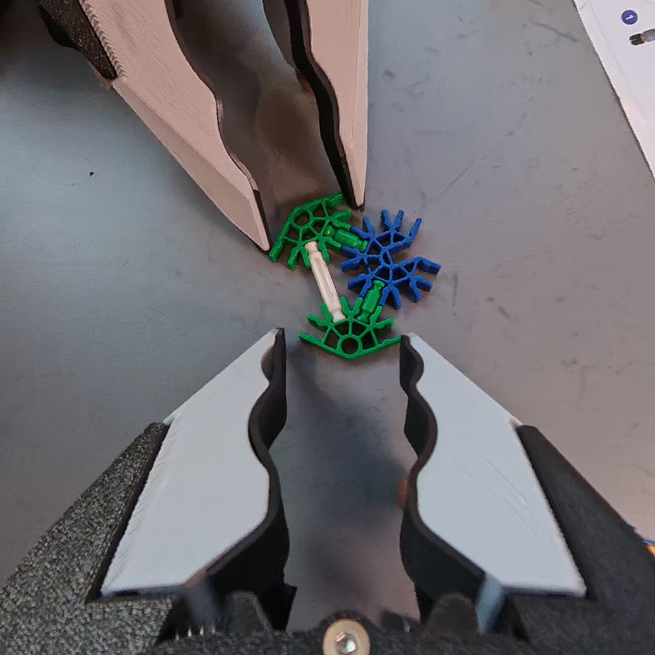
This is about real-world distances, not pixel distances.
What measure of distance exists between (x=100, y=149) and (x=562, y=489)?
0.662ft

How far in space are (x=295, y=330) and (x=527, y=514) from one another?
109 mm

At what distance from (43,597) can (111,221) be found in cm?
14.8

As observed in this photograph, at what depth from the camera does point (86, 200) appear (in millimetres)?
178

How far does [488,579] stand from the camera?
57 millimetres

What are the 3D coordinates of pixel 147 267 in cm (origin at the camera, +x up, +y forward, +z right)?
(2.1, 16.9, -7.0)

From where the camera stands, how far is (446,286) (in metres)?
0.163

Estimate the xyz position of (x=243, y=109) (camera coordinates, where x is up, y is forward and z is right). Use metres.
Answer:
(0.087, 0.186, -0.033)

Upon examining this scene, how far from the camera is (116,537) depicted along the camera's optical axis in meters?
0.066

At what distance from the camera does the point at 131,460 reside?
8.3 cm

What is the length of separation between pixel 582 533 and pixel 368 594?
0.317 feet

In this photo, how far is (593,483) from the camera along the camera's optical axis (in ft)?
0.461

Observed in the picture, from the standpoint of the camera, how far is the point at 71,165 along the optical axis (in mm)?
182

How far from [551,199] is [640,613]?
15.6cm

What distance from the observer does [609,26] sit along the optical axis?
0.189 metres

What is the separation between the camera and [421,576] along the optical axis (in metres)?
0.068

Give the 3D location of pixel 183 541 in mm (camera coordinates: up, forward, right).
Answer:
(-36, 65, -24)
